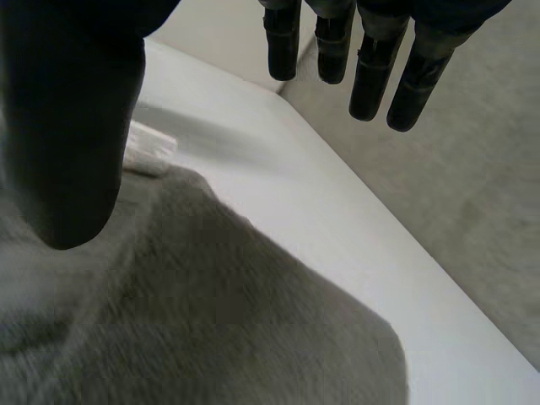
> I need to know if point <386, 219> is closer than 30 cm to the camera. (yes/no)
No
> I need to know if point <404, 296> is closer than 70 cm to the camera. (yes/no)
Yes
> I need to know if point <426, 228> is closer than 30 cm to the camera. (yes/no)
No
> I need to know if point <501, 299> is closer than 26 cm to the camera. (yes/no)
No
